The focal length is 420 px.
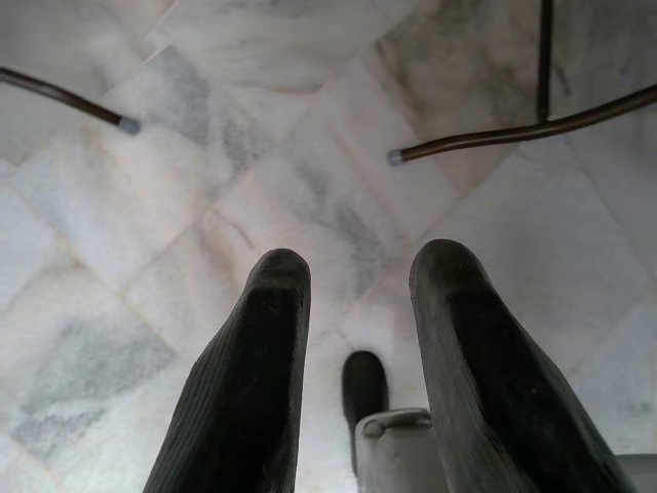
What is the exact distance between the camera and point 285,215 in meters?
0.683

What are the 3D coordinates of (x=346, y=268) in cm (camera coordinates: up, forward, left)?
(-3.2, 67.4, -2.0)

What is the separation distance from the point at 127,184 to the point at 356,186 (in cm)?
38.0

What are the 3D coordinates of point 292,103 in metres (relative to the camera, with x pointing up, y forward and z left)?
(0.253, 0.716, 0.073)

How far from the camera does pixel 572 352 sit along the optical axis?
0.671 meters

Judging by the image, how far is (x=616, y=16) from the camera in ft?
2.772

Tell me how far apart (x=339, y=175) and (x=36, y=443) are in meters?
0.622

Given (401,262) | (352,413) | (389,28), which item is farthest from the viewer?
(389,28)

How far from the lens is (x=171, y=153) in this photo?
27.22 inches

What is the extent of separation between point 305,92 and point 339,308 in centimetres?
37.7

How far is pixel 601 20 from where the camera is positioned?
0.841m

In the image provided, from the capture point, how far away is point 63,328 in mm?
643

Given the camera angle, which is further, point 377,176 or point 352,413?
point 377,176

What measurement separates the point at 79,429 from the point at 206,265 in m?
0.310

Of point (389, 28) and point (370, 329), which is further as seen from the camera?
point (389, 28)

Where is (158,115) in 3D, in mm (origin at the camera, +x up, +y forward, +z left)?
(229, 702, 300)

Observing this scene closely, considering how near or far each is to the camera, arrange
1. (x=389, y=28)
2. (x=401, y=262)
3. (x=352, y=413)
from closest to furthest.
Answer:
(x=352, y=413)
(x=401, y=262)
(x=389, y=28)

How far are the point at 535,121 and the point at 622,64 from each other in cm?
26.4

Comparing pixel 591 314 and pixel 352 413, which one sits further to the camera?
pixel 591 314

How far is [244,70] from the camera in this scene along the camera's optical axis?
72.4cm

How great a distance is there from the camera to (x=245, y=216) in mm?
680

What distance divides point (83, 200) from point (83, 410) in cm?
33.0

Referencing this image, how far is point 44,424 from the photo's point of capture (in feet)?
2.042
